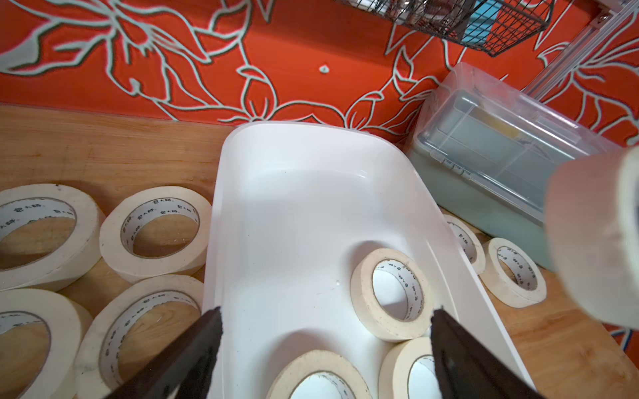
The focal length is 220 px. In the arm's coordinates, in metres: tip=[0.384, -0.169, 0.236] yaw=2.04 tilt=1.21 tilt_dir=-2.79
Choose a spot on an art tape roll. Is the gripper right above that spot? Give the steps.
Art tape roll: pixel (154, 202)
Where the gripper would land: (266, 371)
Error right in the image ~ -0.175 m
Error up in the image ~ 0.159 m
Image right, in the arm's axes = (cos(yaw), sin(yaw)) = (cos(2.04), sin(2.04)) = (-0.452, 0.892)
Image up, in the arm's axes = (-sin(yaw), cos(yaw)) = (-0.892, -0.452)
Move = error right * image right + error up * image up = -0.175 * (-0.452, 0.892) + 0.159 * (-0.892, -0.452) = (-0.063, -0.228) m
Goal = tip + move = (0.384, -0.169) + (-0.063, -0.228) = (0.321, -0.397) m
Length of the move = sqrt((-0.063)**2 + (-0.228)**2) = 0.237 m
Lined up (within 0.02 m)? 0.237 >= 0.02, so no
